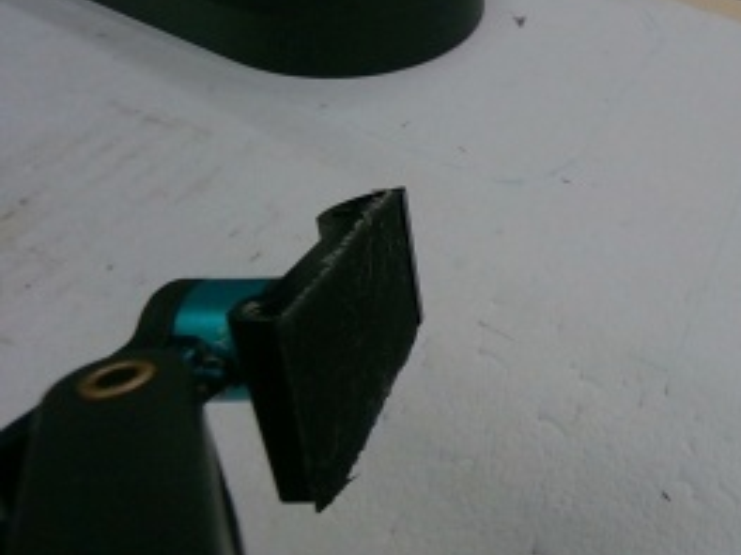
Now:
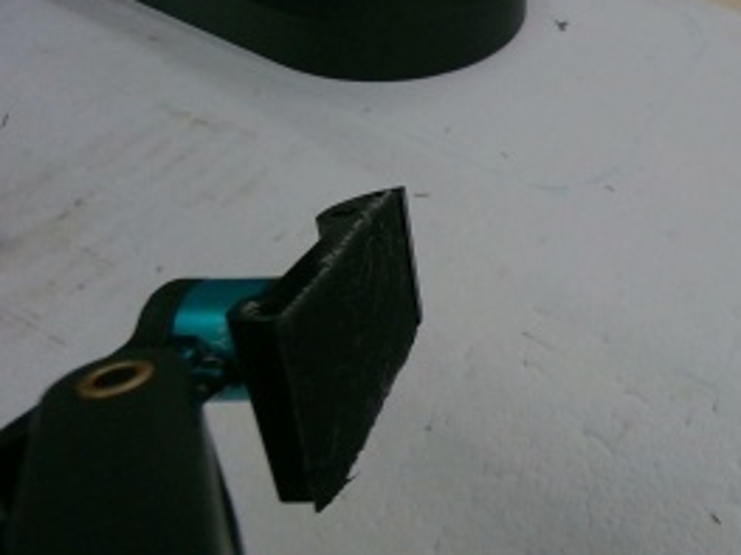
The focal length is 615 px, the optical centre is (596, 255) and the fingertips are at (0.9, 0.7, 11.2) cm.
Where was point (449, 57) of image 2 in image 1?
[408, 54]
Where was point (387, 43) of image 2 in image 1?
[343, 39]
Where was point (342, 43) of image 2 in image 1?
[298, 40]
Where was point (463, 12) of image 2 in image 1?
[421, 8]
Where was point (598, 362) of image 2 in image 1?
[553, 349]
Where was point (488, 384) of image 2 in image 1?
[444, 373]
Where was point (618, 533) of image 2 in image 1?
[571, 513]
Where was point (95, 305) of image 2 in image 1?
[43, 305]
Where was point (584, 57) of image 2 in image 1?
[542, 53]
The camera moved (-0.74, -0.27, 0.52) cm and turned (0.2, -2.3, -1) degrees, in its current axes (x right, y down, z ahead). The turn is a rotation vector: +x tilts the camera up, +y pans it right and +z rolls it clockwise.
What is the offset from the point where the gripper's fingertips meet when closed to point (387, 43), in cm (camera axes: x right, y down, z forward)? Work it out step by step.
Same point in image 1: (343, 39)
Lens distortion: small
Corrected for the turn = (343, 39) rotated by (-0.2, 2.3, 1) degrees = (375, 41)
Disparity in x = 375 - 387 = -12 px
Pixels from centre = 375 - 596 = -221 px
Depth = (focal length · move right - pixels from centre · move ahead) / disparity = (615 · (-0.74) - (-221) · 0.52) / (-12) = (-455.1 - (-114.92)) / (-12) = -340.18 / (-12) = 28.3 cm
Right of the camera = (x - centre x) · depth / focal length = (387 - 596) · 28.3 / 615 = -9.6 cm
Down from the camera = (y - centre y) · depth / focal length = (43 - 255) · 28.3 / 615 = -9.8 cm
From the fingertips = (right, down, depth) - fingertips = (-9.6, -9.8, 28.3) - (0.9, 0.7, 11.2) = (-10.5, -10.5, 17.1) cm
Is that point where the fingertips would close? no
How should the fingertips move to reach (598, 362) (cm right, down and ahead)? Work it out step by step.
Same point in image 1: (553, 349)
Lens distortion: small
Corrected for the turn = (553, 349) rotated by (-0.2, 2.3, 1) degrees = (576, 350)
Disparity in x = 576 - 598 = -22 px
Pixels from centre = 576 - 596 = -20 px
Depth = (focal length · move right - pixels from centre · move ahead) / disparity = (615 · (-0.74) - (-20) · 0.52) / (-22) = (-455.1 - (-10.4)) / (-22) = -444.7 / (-22) = 20.2 cm
Right of the camera = (x - centre x) · depth / focal length = (598 - 596) · 20.2 / 615 = 0.1 cm
Down from the camera = (y - centre y) · depth / focal length = (362 - 255) · 20.2 / 615 = 3.5 cm
From the fingertips = (right, down, depth) - fingertips = (0.1, 3.5, 20.2) - (0.9, 0.7, 11.2) = (-0.8, 2.8, 9.0) cm
Is that point where the fingertips would close? no
